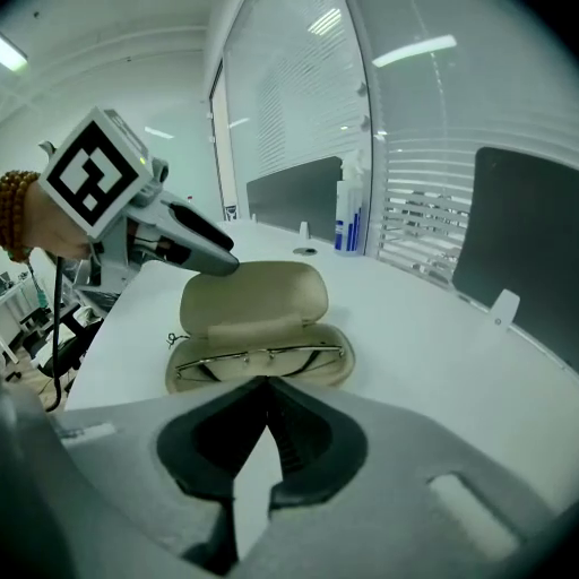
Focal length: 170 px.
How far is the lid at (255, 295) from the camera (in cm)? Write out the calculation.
Actual size ≈ 16.2 cm
Edge pixels: (182, 304), (324, 287)
Apparent size = √((324 - 182)² + (304 - 287)²) = 143 px
Depth = focal length · actual size / apparent size = 170 · 16.2 / 143 = 19.3 cm
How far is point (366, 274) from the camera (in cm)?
32.9
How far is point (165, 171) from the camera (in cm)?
13.7
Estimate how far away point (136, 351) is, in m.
0.193
